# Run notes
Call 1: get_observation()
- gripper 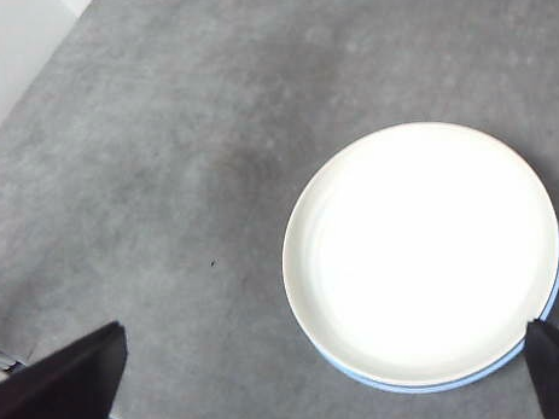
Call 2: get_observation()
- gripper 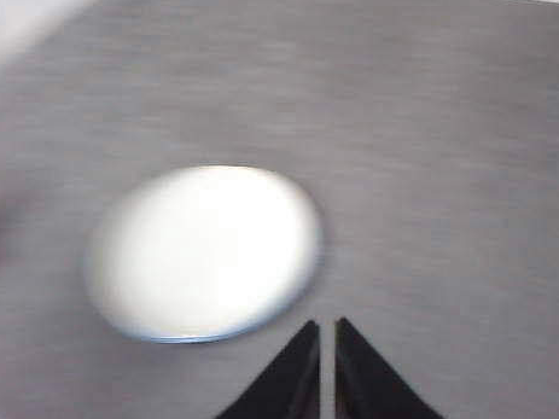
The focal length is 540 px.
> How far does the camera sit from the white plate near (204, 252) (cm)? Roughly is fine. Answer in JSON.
{"result_cm": 57}
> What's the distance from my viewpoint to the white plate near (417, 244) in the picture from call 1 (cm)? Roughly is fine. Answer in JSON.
{"result_cm": 42}
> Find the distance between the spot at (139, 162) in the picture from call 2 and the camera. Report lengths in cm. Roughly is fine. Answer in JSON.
{"result_cm": 69}
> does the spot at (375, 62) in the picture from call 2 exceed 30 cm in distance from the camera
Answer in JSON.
{"result": true}
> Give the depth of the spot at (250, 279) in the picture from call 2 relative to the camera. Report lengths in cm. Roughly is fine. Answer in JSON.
{"result_cm": 55}
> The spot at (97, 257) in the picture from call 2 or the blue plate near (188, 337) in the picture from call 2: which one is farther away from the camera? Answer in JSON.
{"result": "spot at (97, 257) in the picture from call 2"}
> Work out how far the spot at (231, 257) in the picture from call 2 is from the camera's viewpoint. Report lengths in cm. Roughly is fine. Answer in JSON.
{"result_cm": 56}
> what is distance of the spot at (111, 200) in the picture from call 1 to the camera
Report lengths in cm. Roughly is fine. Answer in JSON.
{"result_cm": 62}
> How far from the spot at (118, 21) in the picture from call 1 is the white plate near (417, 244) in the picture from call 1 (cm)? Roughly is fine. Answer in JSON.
{"result_cm": 59}
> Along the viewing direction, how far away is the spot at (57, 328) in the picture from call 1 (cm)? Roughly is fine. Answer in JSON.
{"result_cm": 56}
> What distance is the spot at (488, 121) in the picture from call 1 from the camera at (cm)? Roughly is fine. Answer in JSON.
{"result_cm": 45}
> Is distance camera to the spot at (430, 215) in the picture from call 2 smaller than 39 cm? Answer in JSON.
{"result": false}
